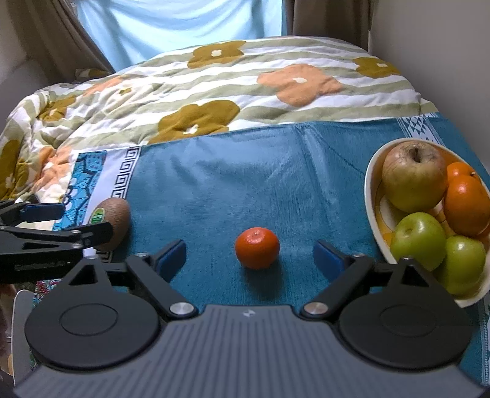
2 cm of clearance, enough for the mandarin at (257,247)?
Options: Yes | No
No
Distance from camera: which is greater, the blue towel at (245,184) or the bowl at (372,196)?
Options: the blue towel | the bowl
the blue towel
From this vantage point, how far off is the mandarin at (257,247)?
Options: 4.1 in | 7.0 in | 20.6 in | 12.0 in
7.0 in
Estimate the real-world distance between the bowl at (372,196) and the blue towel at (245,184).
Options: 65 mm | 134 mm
134 mm
